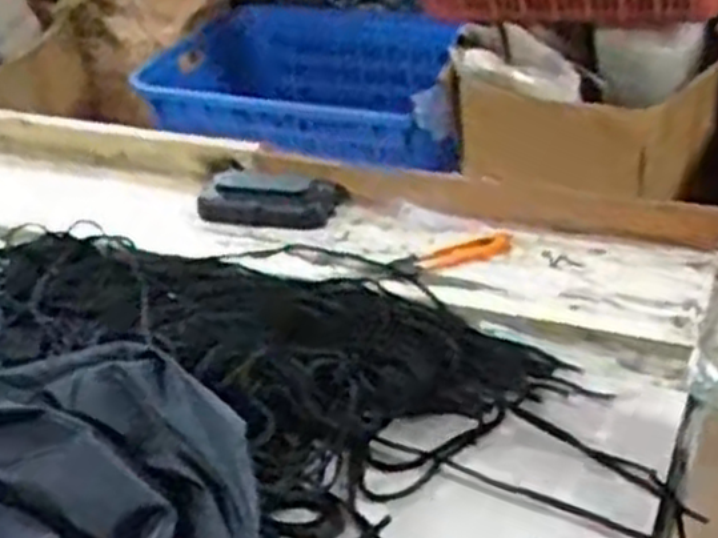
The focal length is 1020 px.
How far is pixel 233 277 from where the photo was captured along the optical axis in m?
0.718

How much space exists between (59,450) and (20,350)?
0.509ft

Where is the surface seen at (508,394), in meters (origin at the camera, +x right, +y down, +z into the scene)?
(0.091, 0.076, 0.615)

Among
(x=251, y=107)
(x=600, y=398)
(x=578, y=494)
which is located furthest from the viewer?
(x=251, y=107)

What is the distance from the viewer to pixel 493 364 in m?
0.636

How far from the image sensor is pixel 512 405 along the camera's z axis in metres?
0.609

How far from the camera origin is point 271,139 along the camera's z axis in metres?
1.799

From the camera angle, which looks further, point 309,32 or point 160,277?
point 309,32

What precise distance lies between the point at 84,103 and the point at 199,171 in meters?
1.314

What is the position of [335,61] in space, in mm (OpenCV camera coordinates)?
(-51, -439, 2151)

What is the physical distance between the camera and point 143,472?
1.639 feet

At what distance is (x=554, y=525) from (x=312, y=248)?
29.8 centimetres

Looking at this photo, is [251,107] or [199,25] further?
[199,25]

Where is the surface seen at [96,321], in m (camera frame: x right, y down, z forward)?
(-0.172, 0.034, 0.667)

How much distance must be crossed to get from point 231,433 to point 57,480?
8.8 cm

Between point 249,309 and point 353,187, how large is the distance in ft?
0.567

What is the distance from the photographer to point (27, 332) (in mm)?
666

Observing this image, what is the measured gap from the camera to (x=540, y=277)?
70.1 centimetres

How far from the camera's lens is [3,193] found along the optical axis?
3.012ft

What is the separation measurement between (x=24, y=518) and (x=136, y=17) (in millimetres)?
1709

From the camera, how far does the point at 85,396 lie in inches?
20.40

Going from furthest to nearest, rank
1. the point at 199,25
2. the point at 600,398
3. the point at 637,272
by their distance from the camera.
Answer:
the point at 199,25 > the point at 637,272 > the point at 600,398

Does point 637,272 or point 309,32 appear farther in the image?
point 309,32
